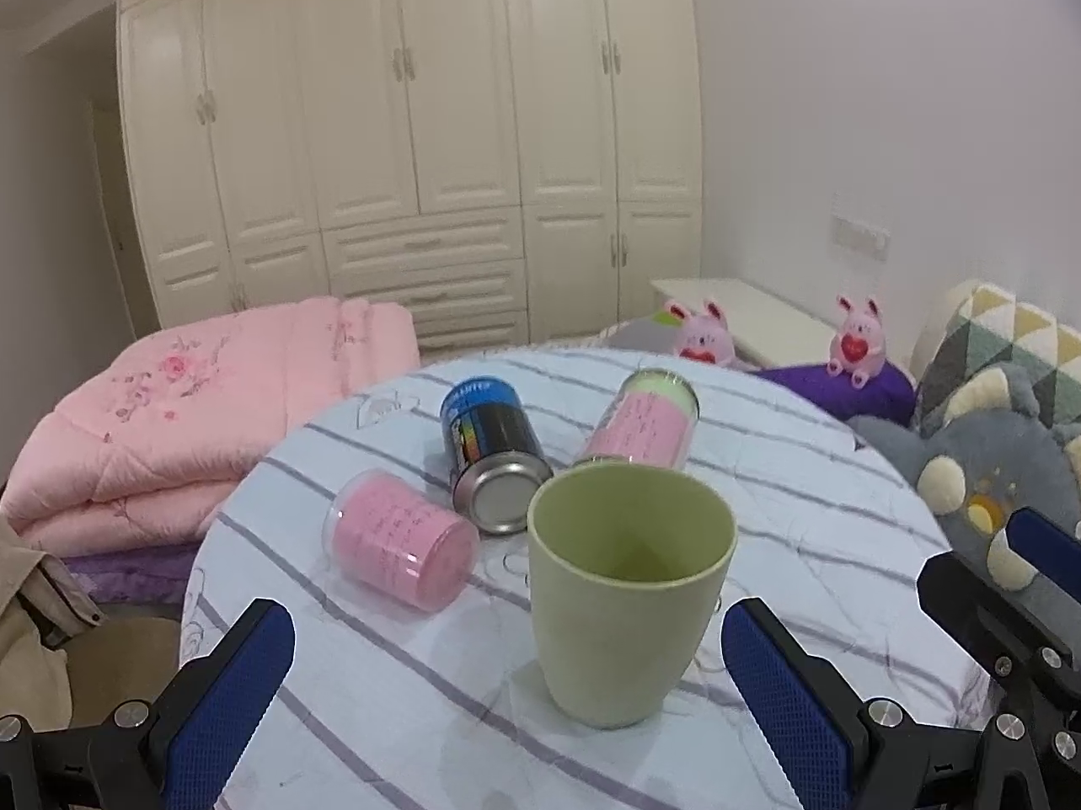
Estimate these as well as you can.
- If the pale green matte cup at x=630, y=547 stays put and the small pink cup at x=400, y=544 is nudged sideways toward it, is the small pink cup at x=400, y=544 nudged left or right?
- Right.
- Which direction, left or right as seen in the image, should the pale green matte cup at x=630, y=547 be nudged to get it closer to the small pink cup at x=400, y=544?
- Left.
